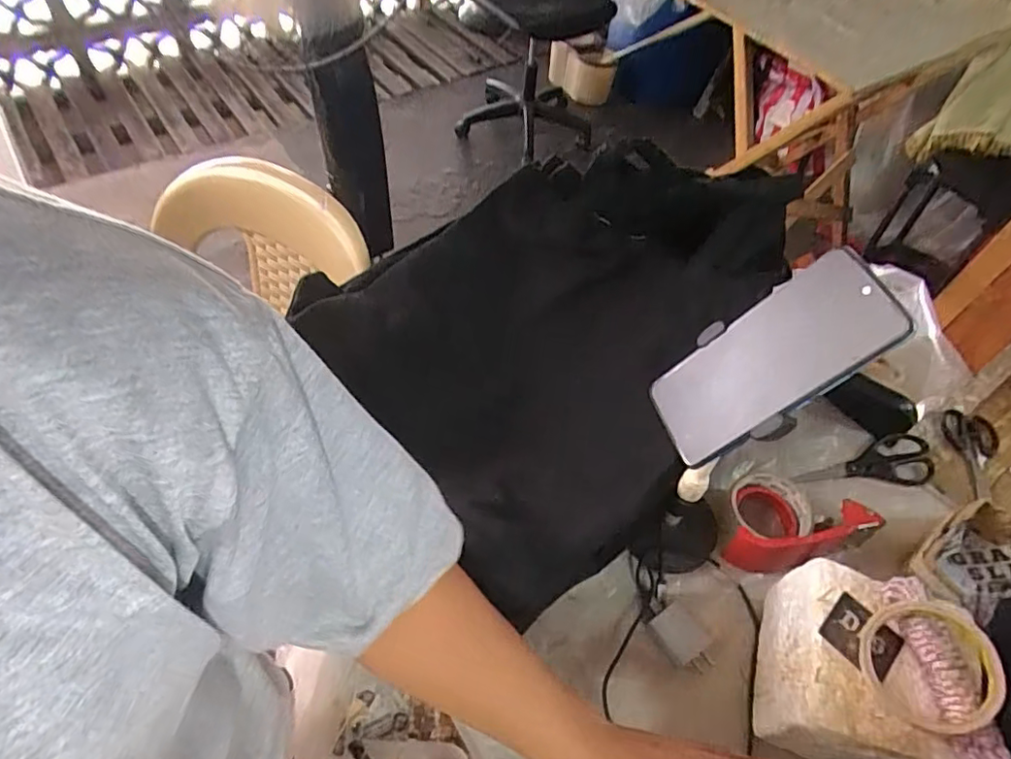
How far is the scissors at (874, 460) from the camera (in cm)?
70.1
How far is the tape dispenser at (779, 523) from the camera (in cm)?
63.2
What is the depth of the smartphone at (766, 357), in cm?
39.0
